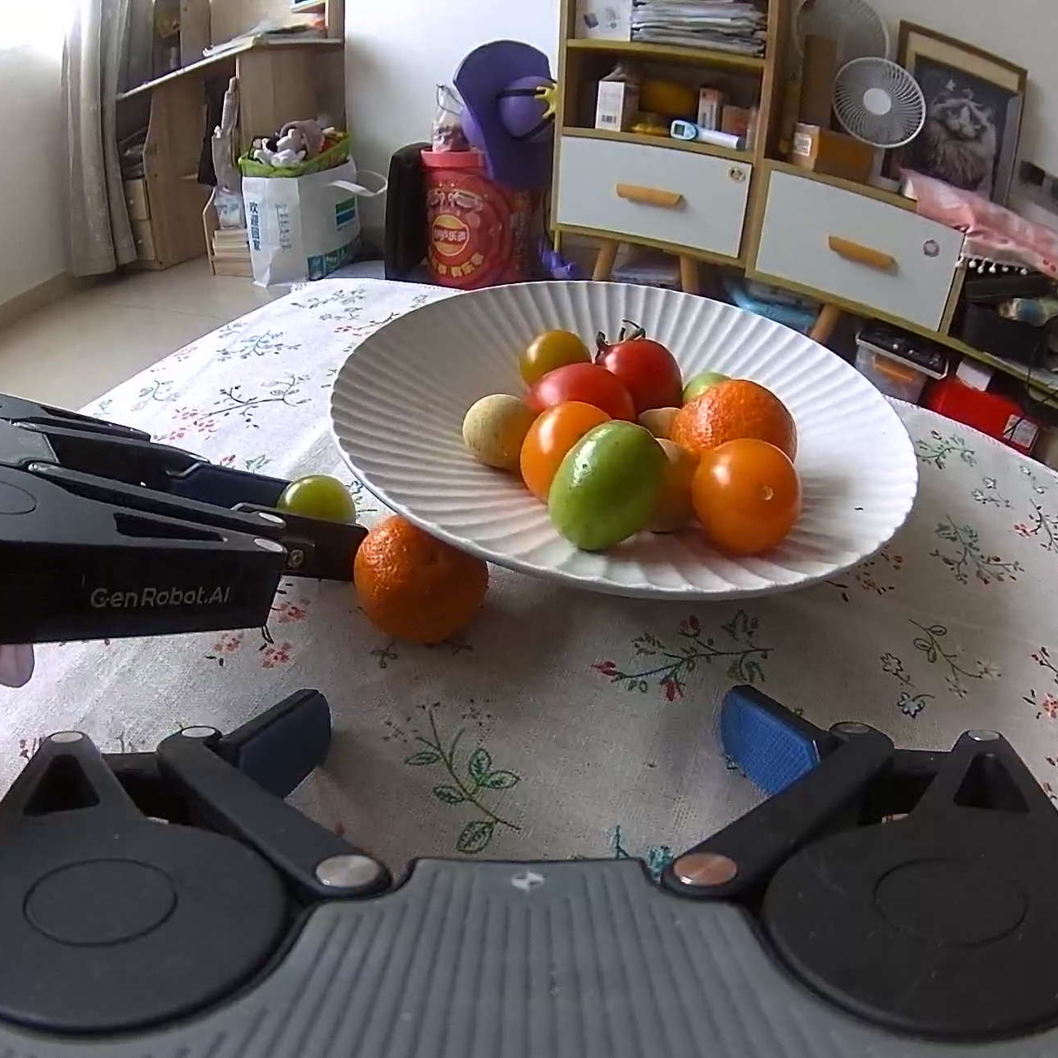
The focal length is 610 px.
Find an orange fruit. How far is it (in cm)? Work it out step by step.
Pixel: (423, 589)
Edge pixels: (355, 555), (473, 618)
Span in the image = sqrt((473 - 355)**2 + (618 - 555)**2) = 134 px
Real span ~ 3.6 cm
Depth = focal length * real span / span in the image = 610 * 3.6 / 134 = 16.4 cm
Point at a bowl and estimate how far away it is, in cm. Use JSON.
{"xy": [405, 391], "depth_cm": 21.5}
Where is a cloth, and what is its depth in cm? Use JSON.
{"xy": [1020, 608], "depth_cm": 18.3}
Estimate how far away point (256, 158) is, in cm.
114.8
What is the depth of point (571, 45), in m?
0.81
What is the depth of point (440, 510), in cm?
15.5
